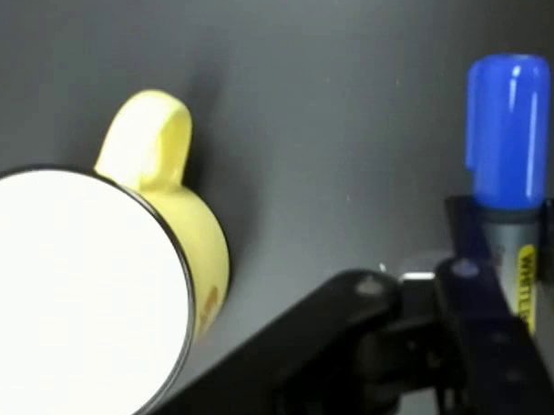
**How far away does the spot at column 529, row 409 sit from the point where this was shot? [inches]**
3.2 inches

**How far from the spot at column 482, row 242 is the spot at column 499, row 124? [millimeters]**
33 millimeters

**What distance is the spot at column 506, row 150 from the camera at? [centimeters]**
15.3 centimeters

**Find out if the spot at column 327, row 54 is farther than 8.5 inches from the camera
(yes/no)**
yes

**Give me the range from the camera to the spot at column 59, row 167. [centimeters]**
24.5 centimeters

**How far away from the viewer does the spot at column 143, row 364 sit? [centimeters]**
24.6 centimeters

